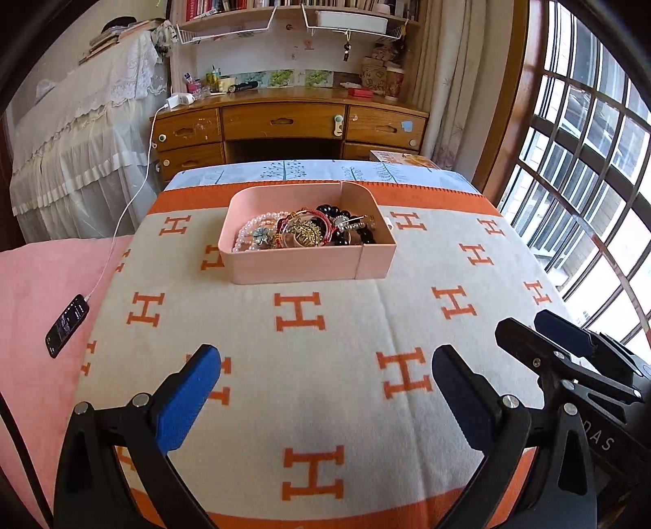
Okay, point x=323, y=189 versus point x=297, y=339: which one's closer to the camera? -> point x=297, y=339
Estimate, in the real 3D scene, the distance from point x=253, y=190 to point x=297, y=339. Answer in metres. -> around 0.203 m
Judge whether point x=383, y=368 lies more than 0.1 m away from the camera. -> yes
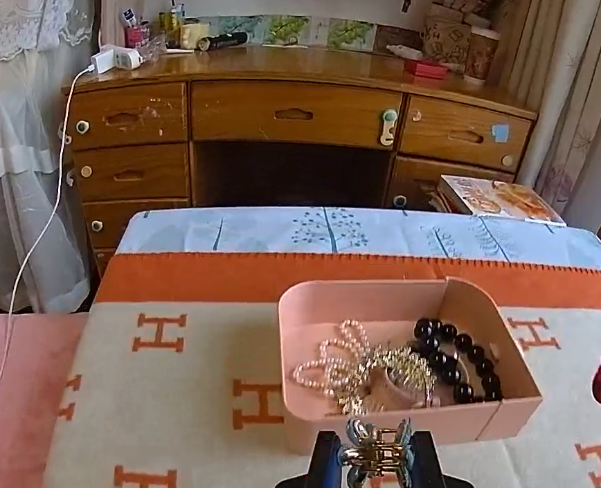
Okay, point x=541, y=162 versus point x=131, y=32: which one's closer to the camera? -> point x=541, y=162
Estimate, in the real 3D scene, the distance from point x=147, y=166 to point x=240, y=225. Answer in metres. -> around 0.664 m
Judge whether point x=525, y=401 lies more than 0.096 m away from the camera. -> yes
